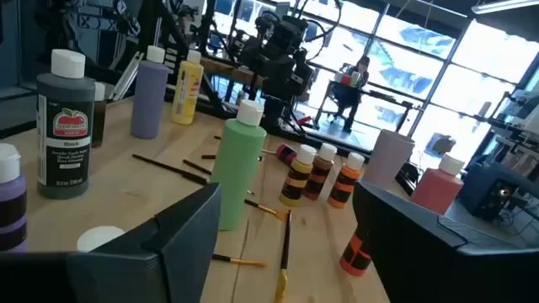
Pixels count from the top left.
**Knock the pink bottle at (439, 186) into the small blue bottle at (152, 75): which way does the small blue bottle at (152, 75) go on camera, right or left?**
Left

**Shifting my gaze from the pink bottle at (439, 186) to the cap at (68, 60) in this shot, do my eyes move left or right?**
Left

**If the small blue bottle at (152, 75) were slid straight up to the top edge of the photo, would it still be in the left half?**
Yes

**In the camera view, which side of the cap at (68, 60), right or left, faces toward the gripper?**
Right

